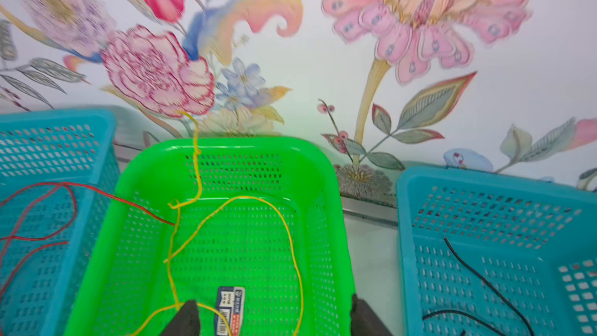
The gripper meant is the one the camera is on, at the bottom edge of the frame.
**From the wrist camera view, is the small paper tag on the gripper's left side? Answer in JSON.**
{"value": true}

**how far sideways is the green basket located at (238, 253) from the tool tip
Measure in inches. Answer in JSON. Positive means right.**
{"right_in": -2.0}

